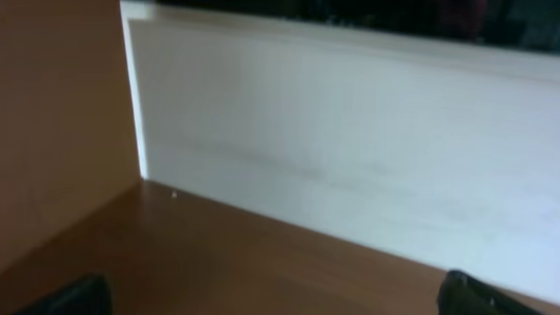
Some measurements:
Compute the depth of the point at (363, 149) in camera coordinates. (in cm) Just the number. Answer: 59.8
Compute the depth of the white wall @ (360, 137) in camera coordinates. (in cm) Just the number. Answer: 59.0
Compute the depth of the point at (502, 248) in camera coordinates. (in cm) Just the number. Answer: 57.7
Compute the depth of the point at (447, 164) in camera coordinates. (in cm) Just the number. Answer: 55.5
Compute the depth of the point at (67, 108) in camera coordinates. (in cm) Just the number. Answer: 58.9
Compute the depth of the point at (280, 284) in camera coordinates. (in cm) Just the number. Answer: 55.7
